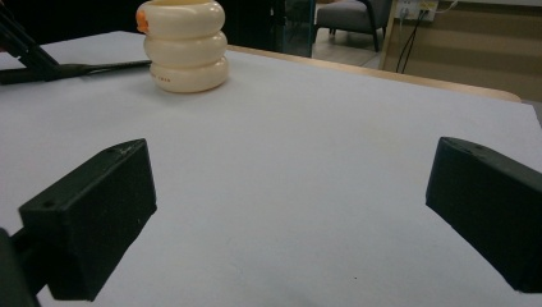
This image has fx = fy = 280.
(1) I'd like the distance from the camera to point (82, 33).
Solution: 118.3 centimeters.
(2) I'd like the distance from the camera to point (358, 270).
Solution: 14.9 centimeters.
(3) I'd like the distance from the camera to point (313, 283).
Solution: 14.4 centimeters.
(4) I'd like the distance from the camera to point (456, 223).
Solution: 8.2 centimeters.
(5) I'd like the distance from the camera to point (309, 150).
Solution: 24.6 centimeters.
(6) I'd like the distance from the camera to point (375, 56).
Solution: 301.0 centimeters.
